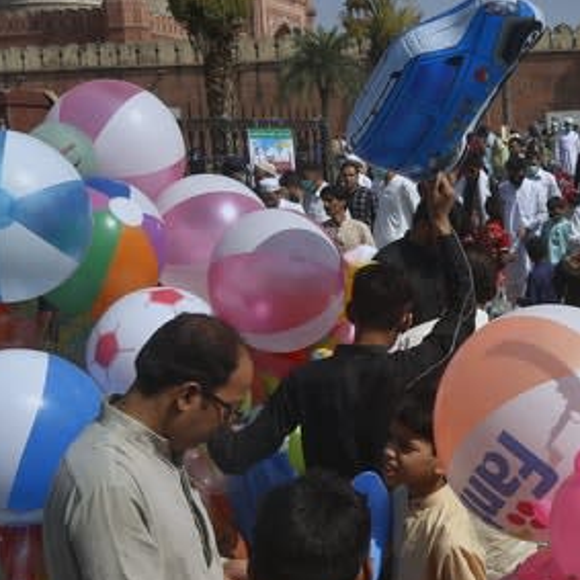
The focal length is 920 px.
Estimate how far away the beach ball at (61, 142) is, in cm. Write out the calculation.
Edges: (37, 125), (96, 171)
True span ≈ 32.0 cm
Apparent span = √((96 − 37)² + (171 − 125)²) = 75 px
Depth = focal length × true span ÷ apparent span = 920 × 32.0 ÷ 75 = 392.5 cm
